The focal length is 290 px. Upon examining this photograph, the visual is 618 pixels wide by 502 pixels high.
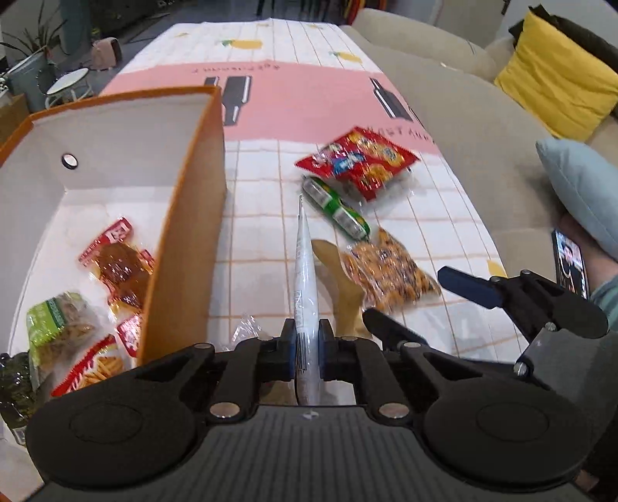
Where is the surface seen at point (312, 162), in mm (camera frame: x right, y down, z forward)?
(2, -92, 267)

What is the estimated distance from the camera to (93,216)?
23.5 centimetres

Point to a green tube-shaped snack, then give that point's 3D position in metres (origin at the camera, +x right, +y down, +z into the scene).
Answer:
[336,207], at (0.024, -0.047, 0.261)

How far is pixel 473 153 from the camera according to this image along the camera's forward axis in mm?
417

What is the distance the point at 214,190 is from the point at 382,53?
73.6cm

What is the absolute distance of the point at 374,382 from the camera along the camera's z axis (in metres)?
0.073

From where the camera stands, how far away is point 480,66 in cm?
79.2

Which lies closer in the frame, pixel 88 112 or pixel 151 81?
pixel 88 112

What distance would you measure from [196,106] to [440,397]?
23.6cm

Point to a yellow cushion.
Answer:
(556, 73)

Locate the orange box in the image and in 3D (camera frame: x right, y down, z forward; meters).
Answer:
(185,216), at (-0.066, -0.022, 0.142)

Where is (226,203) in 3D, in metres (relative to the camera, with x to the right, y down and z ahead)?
(-0.082, -0.054, 0.271)

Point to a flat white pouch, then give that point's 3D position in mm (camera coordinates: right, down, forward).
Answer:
[306, 278], at (-2, 10, 148)

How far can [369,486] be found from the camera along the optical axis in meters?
0.039

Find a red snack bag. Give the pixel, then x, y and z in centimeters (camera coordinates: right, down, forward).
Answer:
(359, 160), at (4.8, -9.5, 26.6)

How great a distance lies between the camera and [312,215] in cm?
27.8

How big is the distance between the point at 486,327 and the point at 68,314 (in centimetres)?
36.5

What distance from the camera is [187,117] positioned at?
0.199 m

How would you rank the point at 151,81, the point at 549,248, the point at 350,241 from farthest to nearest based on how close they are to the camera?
the point at 151,81
the point at 549,248
the point at 350,241

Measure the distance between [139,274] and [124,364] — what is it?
0.242ft

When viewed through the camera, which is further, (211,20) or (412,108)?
(211,20)

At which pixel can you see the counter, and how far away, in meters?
(263,216), 0.269 meters

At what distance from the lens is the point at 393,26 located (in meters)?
0.725
